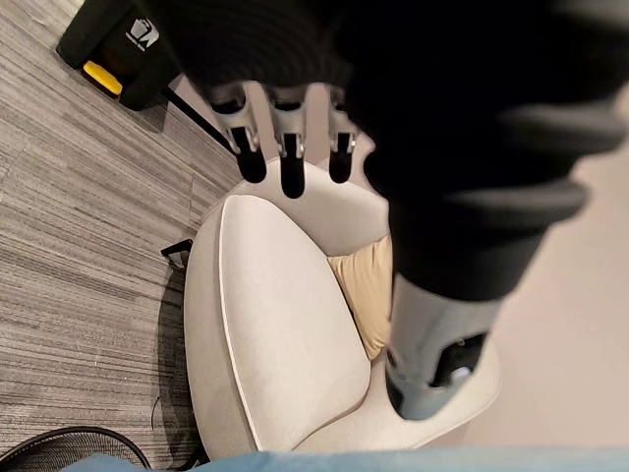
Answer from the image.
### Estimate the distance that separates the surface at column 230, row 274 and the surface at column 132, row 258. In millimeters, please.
~418 mm

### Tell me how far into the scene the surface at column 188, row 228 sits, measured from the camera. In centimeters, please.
~113.6 cm

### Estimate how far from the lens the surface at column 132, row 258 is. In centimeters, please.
~86.4 cm

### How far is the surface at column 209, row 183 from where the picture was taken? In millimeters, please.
~1419 mm

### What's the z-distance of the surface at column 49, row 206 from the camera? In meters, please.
~0.740 m

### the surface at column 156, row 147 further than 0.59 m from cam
Yes

